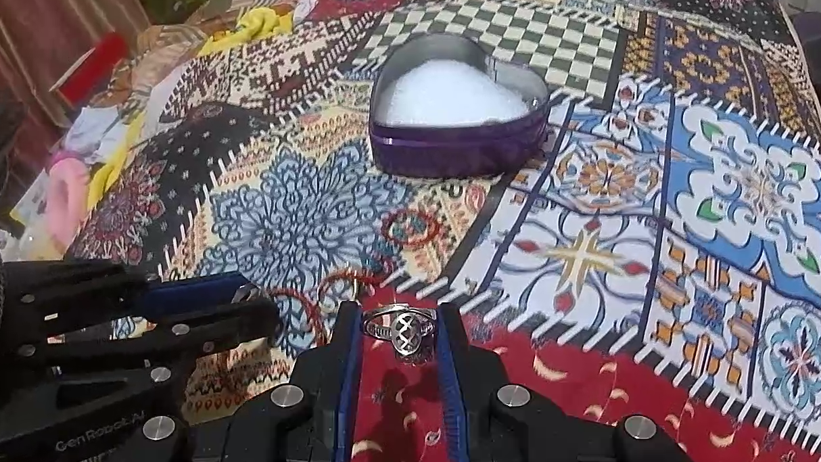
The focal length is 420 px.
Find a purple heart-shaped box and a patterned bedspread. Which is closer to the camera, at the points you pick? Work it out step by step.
Purple heart-shaped box: pixel (497, 146), depth: about 20.2 cm
Patterned bedspread: pixel (688, 262), depth: about 15.0 cm
Comparison: 15.0 < 20.2
Closer: patterned bedspread
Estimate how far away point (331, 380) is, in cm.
8.4
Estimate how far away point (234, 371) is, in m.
0.171
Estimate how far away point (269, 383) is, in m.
0.162
